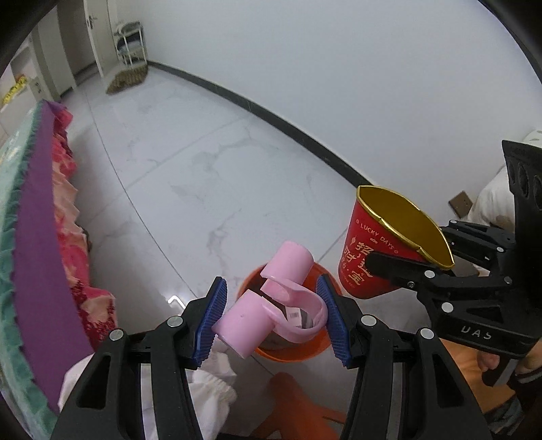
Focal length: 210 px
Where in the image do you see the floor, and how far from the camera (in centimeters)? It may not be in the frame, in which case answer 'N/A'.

(210,176), 83.3 cm

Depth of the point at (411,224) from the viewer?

14.8 cm

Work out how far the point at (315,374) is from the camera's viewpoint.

56.7 cm

